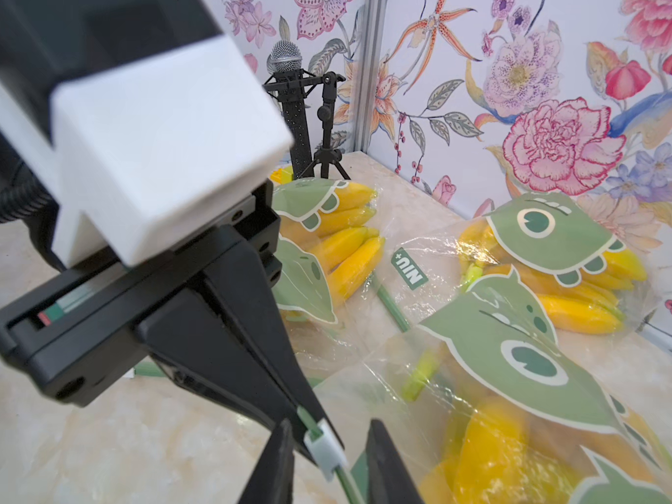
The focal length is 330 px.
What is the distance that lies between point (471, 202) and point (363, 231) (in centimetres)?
30.6

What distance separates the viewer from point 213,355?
0.10m

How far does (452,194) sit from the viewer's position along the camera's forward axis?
2.215 feet

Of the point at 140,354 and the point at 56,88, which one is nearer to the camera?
the point at 56,88

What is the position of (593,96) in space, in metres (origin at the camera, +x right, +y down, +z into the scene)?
(0.342, -0.192, 0.440)

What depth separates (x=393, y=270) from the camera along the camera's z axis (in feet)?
1.51

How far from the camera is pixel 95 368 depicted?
9.8 centimetres

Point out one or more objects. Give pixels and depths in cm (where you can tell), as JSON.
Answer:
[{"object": "bananas", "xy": [481, 463]}, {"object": "white slider", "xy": [322, 450], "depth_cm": 10.5}, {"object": "bench", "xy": [104, 483], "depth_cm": 25.6}]

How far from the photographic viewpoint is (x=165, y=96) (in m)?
0.05

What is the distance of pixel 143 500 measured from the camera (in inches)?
9.82

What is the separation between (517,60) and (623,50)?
0.14 m

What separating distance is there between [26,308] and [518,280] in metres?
0.43

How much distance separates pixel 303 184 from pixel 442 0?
452 mm

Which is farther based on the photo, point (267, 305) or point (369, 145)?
point (369, 145)

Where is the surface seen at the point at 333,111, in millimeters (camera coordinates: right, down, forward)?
(-5, -213, 539)

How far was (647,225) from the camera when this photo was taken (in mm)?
422

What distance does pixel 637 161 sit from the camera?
41.7cm

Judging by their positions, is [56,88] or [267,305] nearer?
[56,88]
